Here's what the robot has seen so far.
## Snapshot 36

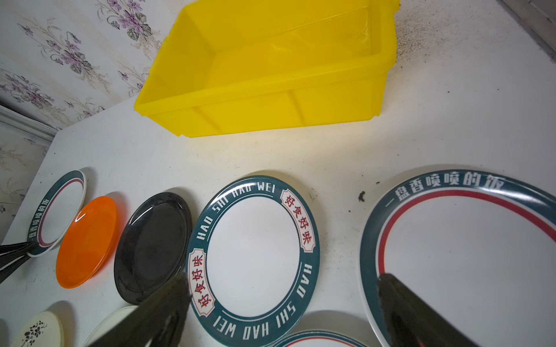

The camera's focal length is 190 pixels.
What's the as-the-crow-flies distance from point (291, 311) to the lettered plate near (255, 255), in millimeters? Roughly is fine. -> ~71 mm.
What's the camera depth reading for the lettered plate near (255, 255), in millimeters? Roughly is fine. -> ~241 mm.
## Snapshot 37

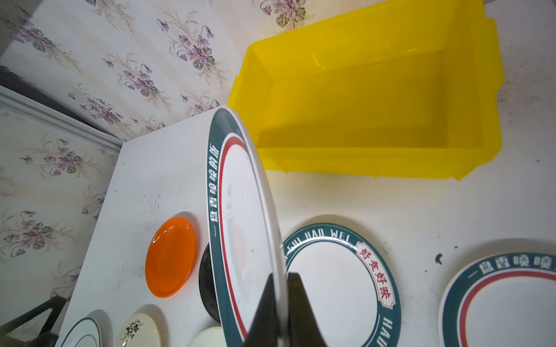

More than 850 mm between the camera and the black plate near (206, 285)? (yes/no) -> No.
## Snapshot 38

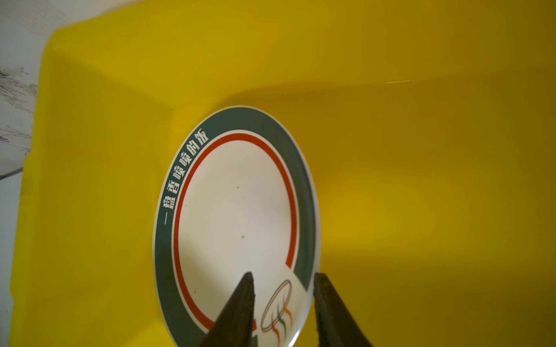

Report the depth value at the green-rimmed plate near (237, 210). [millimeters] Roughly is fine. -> ~154 mm.
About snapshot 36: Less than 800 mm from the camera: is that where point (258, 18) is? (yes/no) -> Yes.
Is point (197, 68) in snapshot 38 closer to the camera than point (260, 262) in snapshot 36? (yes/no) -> Yes.
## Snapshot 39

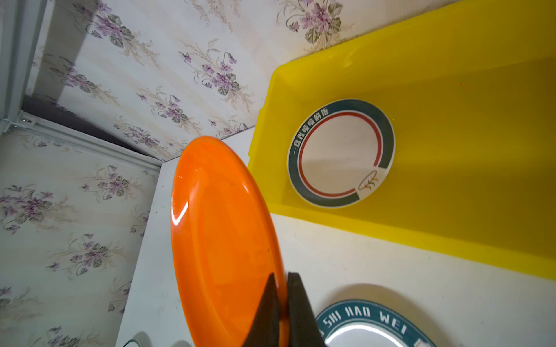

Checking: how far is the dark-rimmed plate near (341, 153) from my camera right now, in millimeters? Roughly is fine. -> ~321 mm.
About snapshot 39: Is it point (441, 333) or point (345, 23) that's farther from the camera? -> Point (345, 23).
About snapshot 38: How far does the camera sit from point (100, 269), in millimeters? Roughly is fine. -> ~154 mm.
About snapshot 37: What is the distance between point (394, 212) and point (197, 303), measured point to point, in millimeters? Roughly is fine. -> ~382 mm.
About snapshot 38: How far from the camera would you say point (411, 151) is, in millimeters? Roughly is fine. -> ~141 mm.
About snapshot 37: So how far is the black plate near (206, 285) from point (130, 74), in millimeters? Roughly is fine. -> ~547 mm.
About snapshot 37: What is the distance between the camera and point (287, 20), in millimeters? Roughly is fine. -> ~401 mm.
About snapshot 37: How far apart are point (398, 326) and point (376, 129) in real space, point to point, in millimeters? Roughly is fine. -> ~259 mm.
